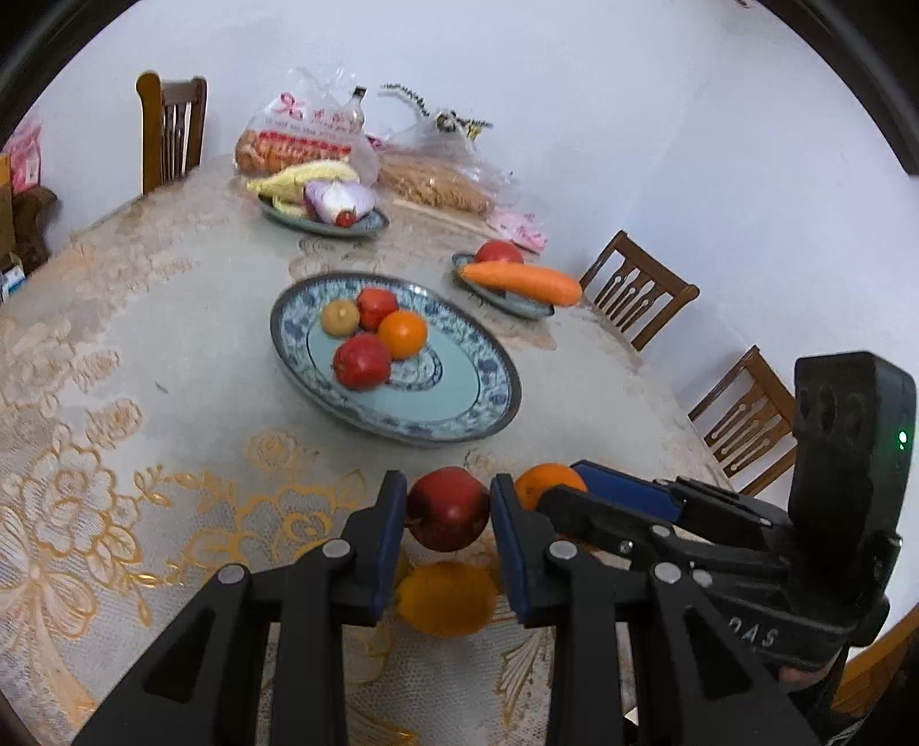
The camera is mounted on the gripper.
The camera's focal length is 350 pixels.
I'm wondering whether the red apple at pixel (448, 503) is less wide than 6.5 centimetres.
yes
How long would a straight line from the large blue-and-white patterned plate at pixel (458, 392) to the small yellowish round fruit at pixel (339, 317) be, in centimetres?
Around 9.2 centimetres.
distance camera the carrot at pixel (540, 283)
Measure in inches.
The camera is 15.5 inches from the carrot at pixel (540, 283).
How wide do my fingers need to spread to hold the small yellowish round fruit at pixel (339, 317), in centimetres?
Best guess: 2.5 centimetres.
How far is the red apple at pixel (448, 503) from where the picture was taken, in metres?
About 0.118 metres from the camera.
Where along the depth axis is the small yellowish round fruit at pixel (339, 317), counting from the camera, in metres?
It's roughly 0.211 metres from the lens.
